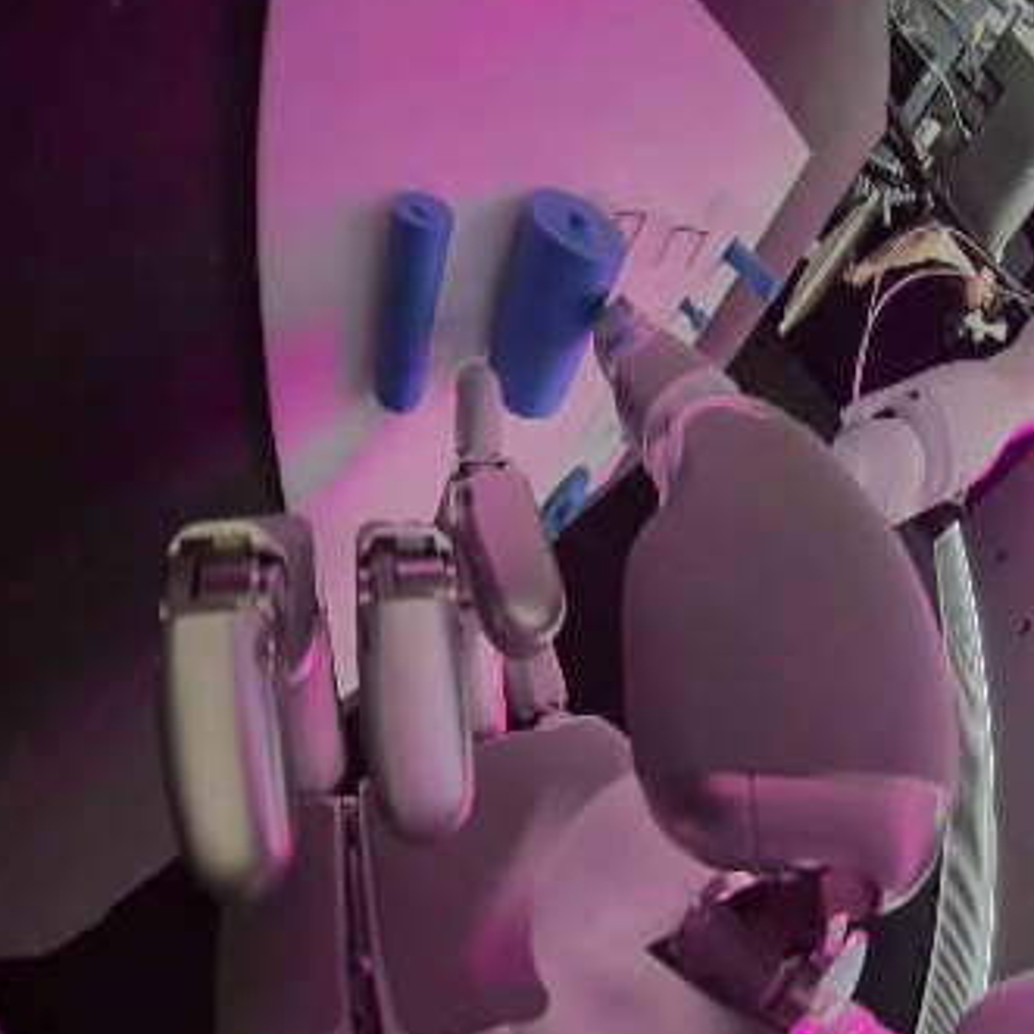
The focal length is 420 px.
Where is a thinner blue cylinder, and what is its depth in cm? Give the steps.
Location: (410, 295)
Opposite edges: (388, 410), (424, 195)
Size in pixels = sqrt((424 - 388)^2 + (410 - 195)^2) = 218 px
Physical size: about 5.0 cm
Distance = focal length * physical size / size in pixels = 420 * 5.0 / 218 = 9.6 cm
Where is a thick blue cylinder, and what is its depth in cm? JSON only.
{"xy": [557, 295], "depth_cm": 12.1}
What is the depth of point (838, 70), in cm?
20.7
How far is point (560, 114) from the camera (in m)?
0.10
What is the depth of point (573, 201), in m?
0.12
